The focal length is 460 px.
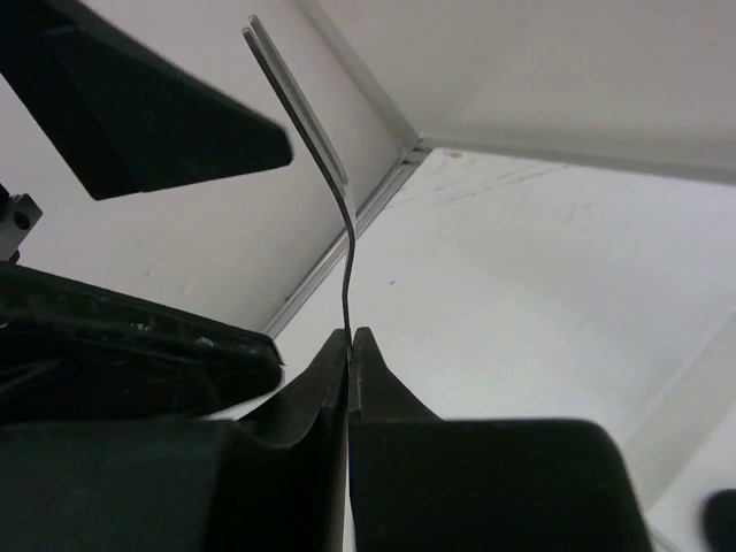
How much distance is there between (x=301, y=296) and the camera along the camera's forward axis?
733 millimetres

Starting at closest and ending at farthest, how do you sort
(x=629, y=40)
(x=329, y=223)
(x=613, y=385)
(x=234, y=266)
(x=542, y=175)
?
(x=613, y=385)
(x=629, y=40)
(x=542, y=175)
(x=234, y=266)
(x=329, y=223)

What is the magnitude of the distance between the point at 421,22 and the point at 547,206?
25.7 cm

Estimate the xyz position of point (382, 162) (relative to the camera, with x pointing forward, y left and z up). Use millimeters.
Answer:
(854, -23, 219)

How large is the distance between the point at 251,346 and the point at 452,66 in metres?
0.556

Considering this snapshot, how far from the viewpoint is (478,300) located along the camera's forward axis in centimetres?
47.6

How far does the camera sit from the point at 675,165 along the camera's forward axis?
16.98 inches

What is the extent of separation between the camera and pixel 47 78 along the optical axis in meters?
0.137

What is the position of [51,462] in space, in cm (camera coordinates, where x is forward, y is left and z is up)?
(3.2, 2.3, -1.3)

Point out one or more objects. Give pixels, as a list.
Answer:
- slim silvery utensil (328, 162)

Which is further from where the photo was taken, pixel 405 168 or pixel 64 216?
pixel 405 168

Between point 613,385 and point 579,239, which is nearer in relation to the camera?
point 613,385

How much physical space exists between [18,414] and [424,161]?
671 mm

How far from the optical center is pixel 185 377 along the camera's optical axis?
85mm

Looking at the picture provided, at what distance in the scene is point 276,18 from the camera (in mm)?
667

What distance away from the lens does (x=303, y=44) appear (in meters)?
0.701

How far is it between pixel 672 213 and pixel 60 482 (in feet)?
1.548

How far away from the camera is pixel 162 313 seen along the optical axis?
80 mm
